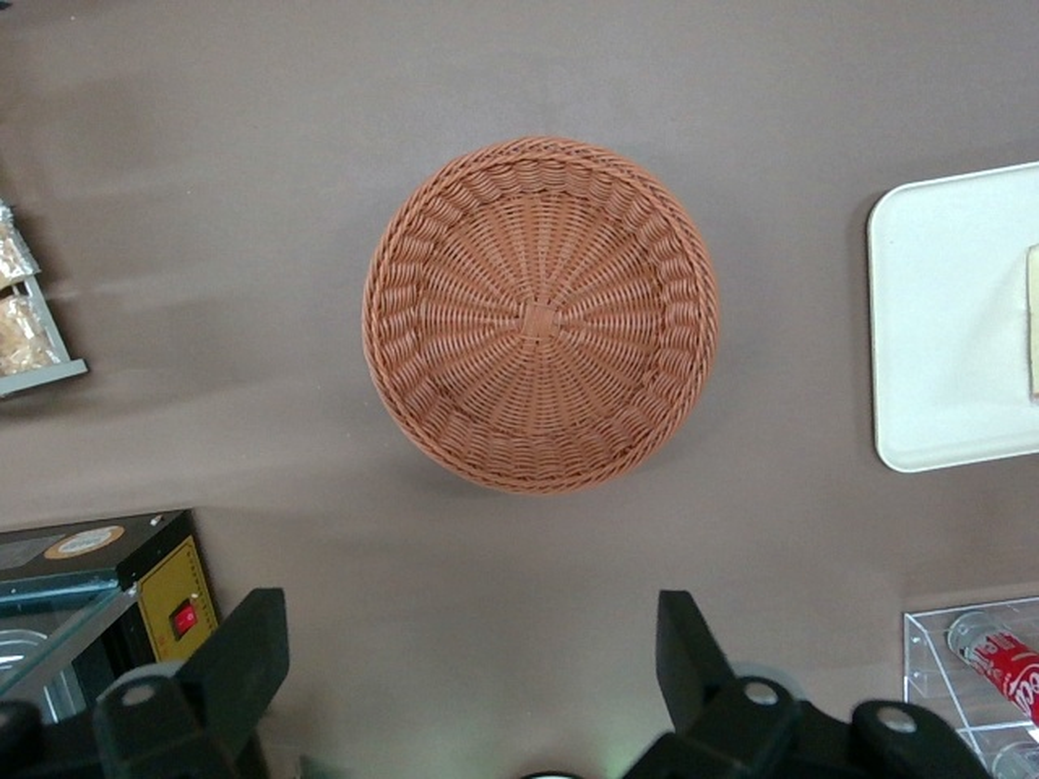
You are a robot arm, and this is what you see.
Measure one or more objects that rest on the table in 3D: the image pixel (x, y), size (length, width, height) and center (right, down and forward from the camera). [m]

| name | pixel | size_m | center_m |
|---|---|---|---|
| round brown wicker basket | [541, 314] | [0.284, 0.279, 0.058] | [0.018, -0.057, 0.543] |

